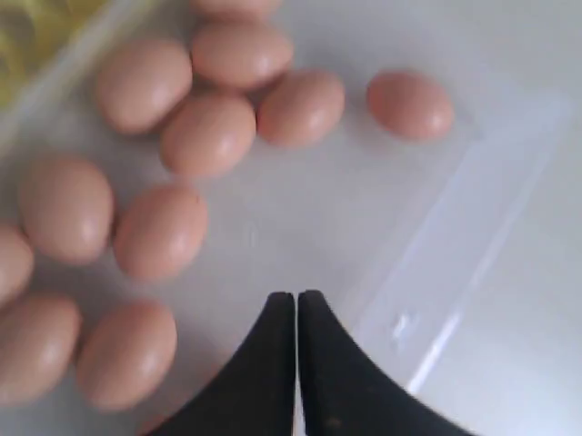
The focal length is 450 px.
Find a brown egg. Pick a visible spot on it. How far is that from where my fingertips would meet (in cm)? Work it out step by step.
Where the fingertips would meet: pixel (295, 325), depth ≈ 12.0 cm
Brown egg: pixel (39, 329), depth ≈ 20.6 cm
Ahead = object depth - fingertip depth = 20.6 - 12.0 = 8.6 cm
Right of the fingertips ≈ -11.5 cm
Down from the fingertips ≈ 2.5 cm
Straight-line distance = √(ahead² + right² + down²) = √(8.6² + (-11.5)² + 2.5²) = 14.6 cm
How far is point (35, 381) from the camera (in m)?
0.200
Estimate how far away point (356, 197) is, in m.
0.300
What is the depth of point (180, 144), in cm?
21.9
